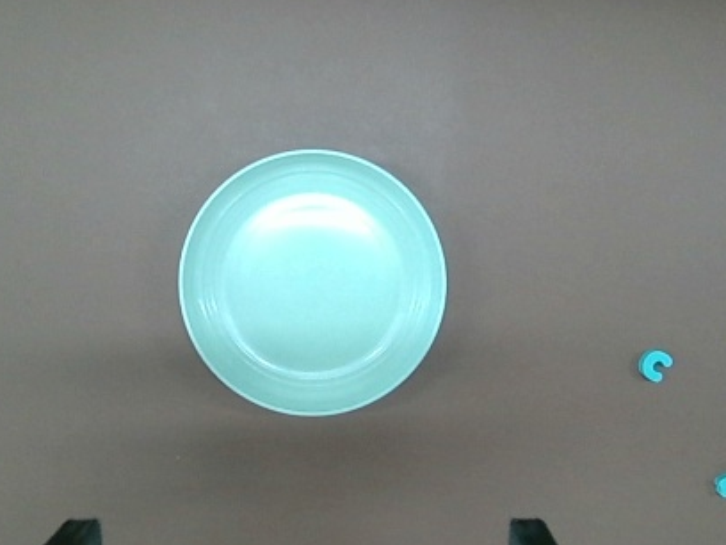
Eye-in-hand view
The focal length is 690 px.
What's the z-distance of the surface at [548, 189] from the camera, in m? 0.545 m
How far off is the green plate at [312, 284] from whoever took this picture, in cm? 52.7 cm
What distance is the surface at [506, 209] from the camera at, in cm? 54.4 cm
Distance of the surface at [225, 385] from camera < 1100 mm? yes
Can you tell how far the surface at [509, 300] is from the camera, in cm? 54.8 cm
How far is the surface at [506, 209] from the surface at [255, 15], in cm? 24.3 cm
